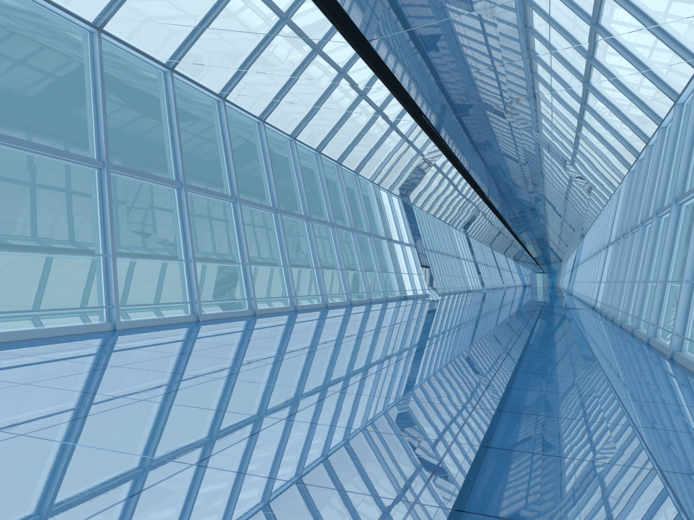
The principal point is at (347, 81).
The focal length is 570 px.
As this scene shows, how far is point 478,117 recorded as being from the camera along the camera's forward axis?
425 inches

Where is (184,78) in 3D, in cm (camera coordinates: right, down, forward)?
(-330, -5, 1161)

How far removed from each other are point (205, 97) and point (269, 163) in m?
32.1

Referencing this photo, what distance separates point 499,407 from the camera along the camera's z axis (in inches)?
159

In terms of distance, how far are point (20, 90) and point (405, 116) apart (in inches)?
1976

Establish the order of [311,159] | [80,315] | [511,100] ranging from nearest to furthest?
1. [511,100]
2. [311,159]
3. [80,315]

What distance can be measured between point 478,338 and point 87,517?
7666 millimetres

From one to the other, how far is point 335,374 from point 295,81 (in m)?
5.42

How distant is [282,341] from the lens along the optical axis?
7.19 m

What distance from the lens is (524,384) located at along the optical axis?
4942 mm

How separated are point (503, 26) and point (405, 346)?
4.23 meters

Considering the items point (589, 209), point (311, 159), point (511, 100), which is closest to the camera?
point (511, 100)

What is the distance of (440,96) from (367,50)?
216 centimetres

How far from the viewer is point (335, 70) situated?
8.50 metres

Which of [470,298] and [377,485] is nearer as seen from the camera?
[377,485]

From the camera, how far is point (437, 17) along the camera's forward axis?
22.0 ft

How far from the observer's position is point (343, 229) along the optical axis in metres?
18.5

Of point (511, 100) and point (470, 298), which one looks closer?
point (511, 100)

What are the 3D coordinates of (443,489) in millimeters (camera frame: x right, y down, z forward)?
(406, 1719, 2412)

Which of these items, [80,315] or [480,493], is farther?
[80,315]

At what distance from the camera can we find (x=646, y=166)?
49.9 ft

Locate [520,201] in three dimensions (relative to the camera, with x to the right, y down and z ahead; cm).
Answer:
(665, 462, 2204)

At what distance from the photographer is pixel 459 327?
10.4 metres
